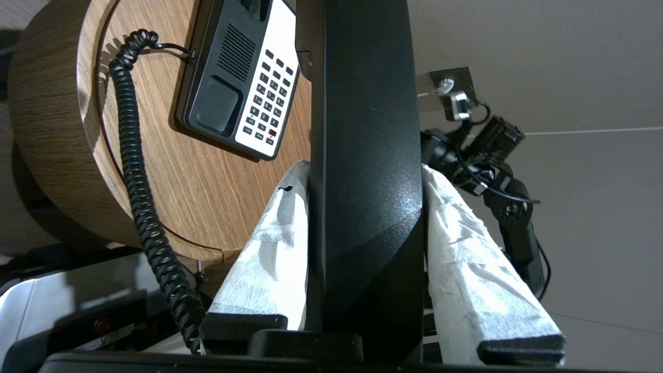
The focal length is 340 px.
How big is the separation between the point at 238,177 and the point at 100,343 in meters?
0.459

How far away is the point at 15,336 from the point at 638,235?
1.253 m

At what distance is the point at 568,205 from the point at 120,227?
0.982 meters

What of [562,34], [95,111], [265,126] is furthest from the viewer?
[562,34]

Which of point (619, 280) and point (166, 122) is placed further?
point (619, 280)

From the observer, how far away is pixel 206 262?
415 millimetres

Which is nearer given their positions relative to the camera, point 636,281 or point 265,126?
point 265,126

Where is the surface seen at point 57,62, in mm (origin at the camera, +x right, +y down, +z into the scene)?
(-249, -117, 299)

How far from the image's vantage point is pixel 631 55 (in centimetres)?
69.2

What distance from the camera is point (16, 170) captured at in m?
0.699

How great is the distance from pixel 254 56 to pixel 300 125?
180 millimetres

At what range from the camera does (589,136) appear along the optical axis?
0.893 m

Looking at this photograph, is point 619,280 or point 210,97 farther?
point 619,280

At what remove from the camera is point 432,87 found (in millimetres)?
840

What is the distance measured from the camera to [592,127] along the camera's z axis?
0.915 metres

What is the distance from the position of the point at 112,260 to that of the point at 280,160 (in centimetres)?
39.5

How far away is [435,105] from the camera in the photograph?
0.927 meters

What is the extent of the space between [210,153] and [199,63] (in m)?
0.108

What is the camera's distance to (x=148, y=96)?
352 millimetres

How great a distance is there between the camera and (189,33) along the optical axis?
0.384 meters

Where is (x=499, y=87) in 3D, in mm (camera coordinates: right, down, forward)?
(402, -255, 812)

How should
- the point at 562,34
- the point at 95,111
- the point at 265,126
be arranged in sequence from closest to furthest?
the point at 95,111, the point at 265,126, the point at 562,34

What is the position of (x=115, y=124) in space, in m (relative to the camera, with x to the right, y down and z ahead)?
(-0.208, -0.065, 0.317)
